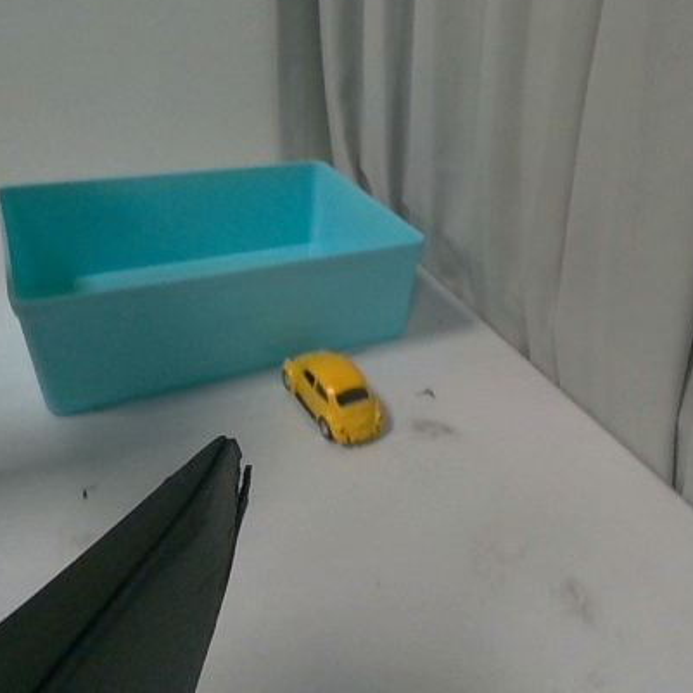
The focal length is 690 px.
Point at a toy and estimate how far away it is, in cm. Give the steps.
Position in the image: (334, 394)
Endpoints: (304, 355), (374, 438)
Size in the image = sqrt((374 - 304)^2 + (438 - 355)^2) = 109 px
True size ≈ 8.5 cm
Distance = focal length * true size / size in the image = 690 * 8.5 / 109 = 53.8 cm
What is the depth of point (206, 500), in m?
0.087
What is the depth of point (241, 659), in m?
0.356
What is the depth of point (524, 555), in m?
0.435
